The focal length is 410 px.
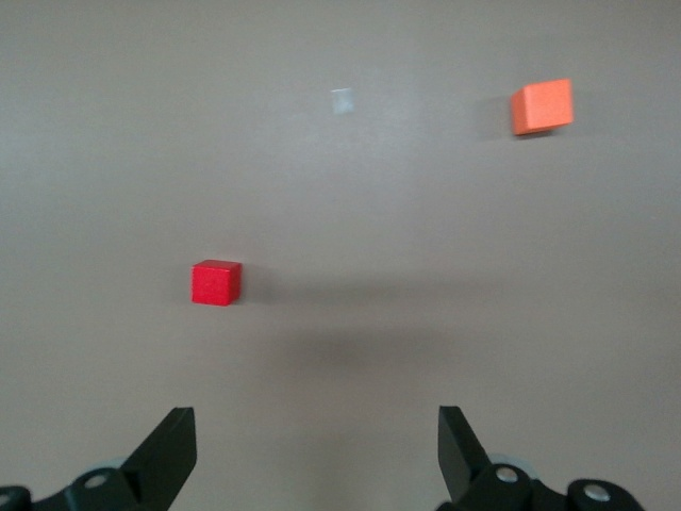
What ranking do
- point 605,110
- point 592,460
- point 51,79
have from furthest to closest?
point 592,460 > point 51,79 > point 605,110

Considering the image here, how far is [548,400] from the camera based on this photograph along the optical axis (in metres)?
0.563

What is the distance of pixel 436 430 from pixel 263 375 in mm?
257

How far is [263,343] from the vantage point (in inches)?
22.60

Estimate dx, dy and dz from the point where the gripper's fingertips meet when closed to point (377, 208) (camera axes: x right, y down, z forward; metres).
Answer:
(0.054, -0.130, 0.373)

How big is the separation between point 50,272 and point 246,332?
0.952 ft

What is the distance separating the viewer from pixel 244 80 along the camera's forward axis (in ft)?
1.711

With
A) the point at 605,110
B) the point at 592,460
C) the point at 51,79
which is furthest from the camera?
the point at 592,460

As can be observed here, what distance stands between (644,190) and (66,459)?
2.936 feet

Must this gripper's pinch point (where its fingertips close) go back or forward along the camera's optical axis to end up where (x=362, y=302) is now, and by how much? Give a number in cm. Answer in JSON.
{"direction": "forward", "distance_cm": 39.3}

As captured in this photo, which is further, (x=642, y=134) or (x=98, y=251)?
(x=98, y=251)

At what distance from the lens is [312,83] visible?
517mm

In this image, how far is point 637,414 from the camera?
0.558 meters

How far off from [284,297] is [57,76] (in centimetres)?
41.4

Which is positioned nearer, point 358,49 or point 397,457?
point 358,49

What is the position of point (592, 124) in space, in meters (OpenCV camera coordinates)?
(0.307, -0.168, 0.506)

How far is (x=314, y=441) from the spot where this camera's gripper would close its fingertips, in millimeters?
473

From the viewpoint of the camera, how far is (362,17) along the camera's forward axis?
502 mm

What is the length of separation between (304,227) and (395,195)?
125 mm

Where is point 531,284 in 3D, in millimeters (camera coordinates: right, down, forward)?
(247, 33, 540)

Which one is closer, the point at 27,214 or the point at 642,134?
the point at 642,134

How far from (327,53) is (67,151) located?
0.369 metres

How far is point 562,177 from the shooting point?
51.7 centimetres

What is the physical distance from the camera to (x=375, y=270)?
1.803ft

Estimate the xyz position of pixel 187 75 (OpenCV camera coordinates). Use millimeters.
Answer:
(-200, -237, 524)

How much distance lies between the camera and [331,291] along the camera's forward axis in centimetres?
55.7

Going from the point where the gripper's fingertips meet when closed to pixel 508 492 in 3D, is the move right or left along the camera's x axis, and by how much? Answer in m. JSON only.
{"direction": "right", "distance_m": 0.049}
